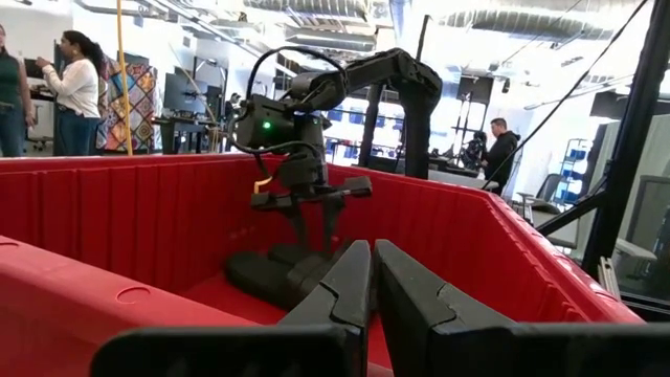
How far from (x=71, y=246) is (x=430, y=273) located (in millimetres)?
341

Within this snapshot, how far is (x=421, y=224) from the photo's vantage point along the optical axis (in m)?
0.499

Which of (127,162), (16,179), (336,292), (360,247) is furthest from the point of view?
(127,162)

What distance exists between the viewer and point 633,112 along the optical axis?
0.652 meters

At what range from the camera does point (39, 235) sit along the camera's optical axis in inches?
10.72

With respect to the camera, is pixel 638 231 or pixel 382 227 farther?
pixel 638 231

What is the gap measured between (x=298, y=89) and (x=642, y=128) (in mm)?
663

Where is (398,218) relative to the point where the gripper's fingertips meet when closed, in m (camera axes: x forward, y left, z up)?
(0.406, -0.082, -0.021)

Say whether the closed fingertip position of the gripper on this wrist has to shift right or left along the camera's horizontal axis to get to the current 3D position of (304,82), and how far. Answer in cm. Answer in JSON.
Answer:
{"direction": "left", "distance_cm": 6.2}

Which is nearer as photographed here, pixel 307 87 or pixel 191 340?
pixel 191 340

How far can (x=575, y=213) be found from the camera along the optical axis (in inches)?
27.54

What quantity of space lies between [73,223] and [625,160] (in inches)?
35.00

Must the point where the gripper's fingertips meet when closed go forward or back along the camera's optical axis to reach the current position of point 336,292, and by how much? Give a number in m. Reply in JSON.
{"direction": "back", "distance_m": 0.040}

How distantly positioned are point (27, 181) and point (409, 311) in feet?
1.075

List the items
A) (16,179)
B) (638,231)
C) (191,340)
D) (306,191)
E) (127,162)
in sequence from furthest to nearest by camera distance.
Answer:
(638,231)
(306,191)
(127,162)
(16,179)
(191,340)

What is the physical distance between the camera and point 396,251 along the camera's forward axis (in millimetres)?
93

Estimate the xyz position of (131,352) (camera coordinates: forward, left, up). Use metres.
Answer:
(0.036, 0.022, -0.017)

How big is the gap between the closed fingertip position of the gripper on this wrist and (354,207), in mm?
442

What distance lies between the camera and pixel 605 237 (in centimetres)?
69.0

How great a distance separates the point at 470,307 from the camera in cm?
6.3

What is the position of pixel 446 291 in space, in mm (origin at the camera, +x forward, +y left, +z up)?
(70, -22, -20)

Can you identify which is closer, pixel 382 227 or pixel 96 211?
pixel 96 211

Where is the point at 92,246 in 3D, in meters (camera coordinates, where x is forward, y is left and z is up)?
(0.319, 0.233, -0.052)

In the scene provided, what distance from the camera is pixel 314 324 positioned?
0.190 feet

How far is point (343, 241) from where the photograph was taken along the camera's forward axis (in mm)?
552

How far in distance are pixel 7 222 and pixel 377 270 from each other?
302mm

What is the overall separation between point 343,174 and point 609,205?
565 millimetres
